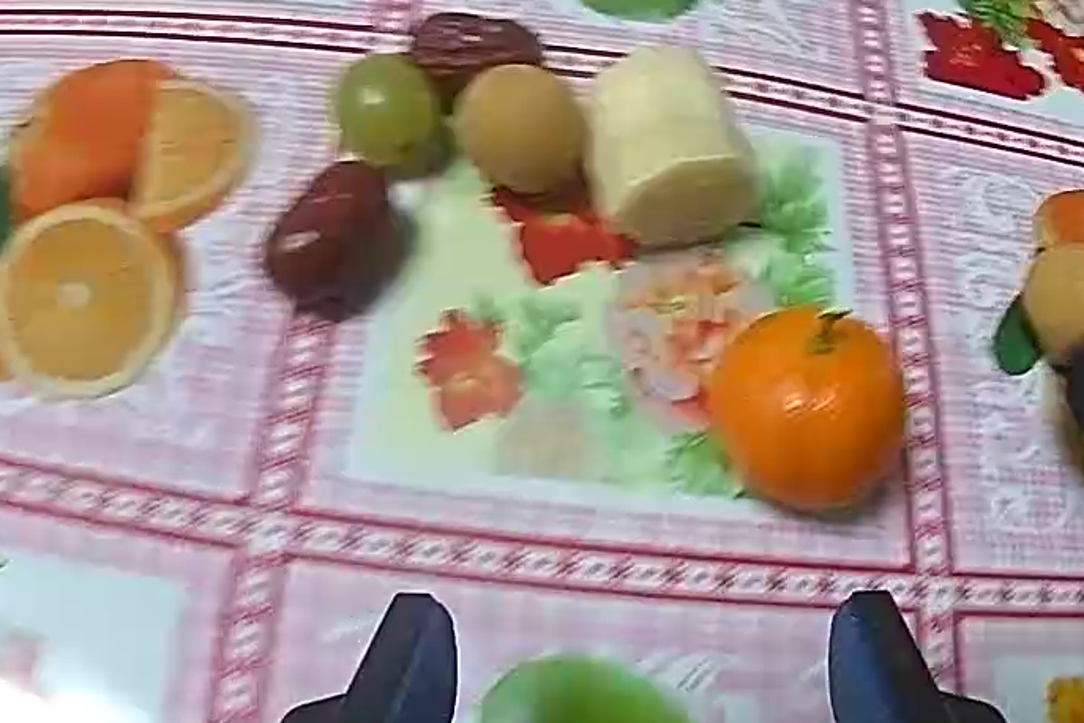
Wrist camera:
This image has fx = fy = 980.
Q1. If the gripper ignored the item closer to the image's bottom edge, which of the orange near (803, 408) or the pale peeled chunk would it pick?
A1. the pale peeled chunk

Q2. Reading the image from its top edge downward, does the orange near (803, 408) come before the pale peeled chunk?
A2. no

